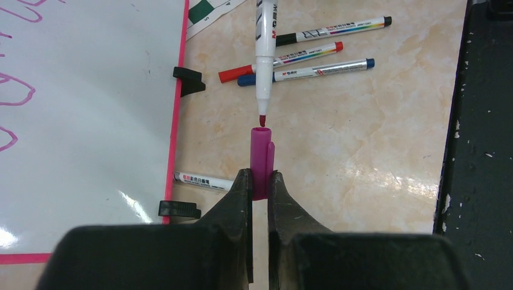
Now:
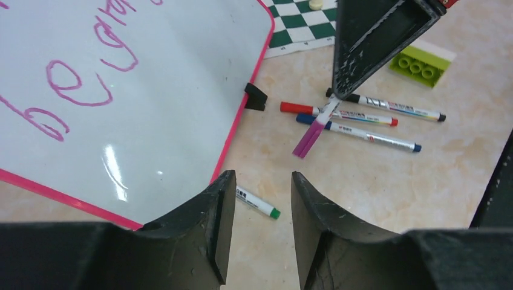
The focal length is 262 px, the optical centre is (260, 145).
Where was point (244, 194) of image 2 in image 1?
[206, 181]
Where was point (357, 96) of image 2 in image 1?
[293, 35]
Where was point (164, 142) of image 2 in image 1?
[97, 161]
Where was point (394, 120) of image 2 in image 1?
[338, 43]
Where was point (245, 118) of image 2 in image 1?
[188, 104]
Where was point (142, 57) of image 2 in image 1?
[37, 83]
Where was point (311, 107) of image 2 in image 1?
[249, 66]
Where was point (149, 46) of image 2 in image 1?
[44, 69]
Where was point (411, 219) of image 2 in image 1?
[386, 139]
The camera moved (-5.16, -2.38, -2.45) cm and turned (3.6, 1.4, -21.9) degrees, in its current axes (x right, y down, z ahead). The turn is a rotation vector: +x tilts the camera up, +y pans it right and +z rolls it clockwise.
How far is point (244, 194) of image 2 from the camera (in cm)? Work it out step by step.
Same point in image 1: (206, 181)
Lens distortion: small
With the camera's turn undone = (206, 181) rotated by (-3.6, -1.4, 21.9) degrees = (186, 173)
Parallax in x = 186 − 244 = -58 px
Pixels from centre = 186 − 260 = -74 px
Depth = (focal length × move right − pixels from centre × move ahead) ÷ parallax = (262 × (-5.16) − (-74) × (-2.45)) ÷ (-58) = (-1351.92 − 181.3) ÷ (-58) = -1533.22 ÷ (-58) = 26.4 cm
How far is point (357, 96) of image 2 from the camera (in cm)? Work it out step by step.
Same point in image 1: (293, 35)
Lens distortion: small
With the camera's turn undone = (293, 35) rotated by (-3.6, -1.4, 21.9) degrees = (321, 72)
Parallax in x = 321 − 357 = -36 px
Pixels from centre = 321 − 260 = 61 px
Depth = (focal length × move right − pixels from centre × move ahead) ÷ parallax = (262 × (-5.16) − 61 × (-2.45)) ÷ (-36) = (-1351.92 − (-149.45)) ÷ (-36) = -1202.47 ÷ (-36) = 33.4 cm
